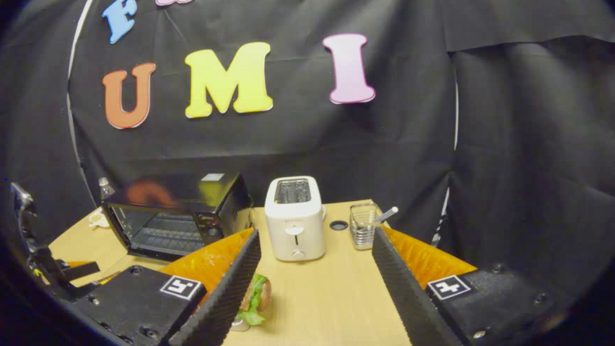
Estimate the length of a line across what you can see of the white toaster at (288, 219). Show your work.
Real size ≈ 13.0 cm
Edges: (266, 222), (325, 215)
Size in the image = sqrt((325 - 266)^2 + (222 - 215)^2) = 59 px
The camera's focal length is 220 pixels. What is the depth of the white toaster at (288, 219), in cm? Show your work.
Distance = focal length * real size / size in the image = 220 * 13.0 / 59 = 48.5 cm
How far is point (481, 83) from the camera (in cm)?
63.1
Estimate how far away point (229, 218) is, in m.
0.443
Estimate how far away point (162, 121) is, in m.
0.754
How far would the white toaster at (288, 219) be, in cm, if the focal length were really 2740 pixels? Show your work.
Distance = focal length * real size / size in the image = 2740 * 13.0 / 59 = 603.7 cm
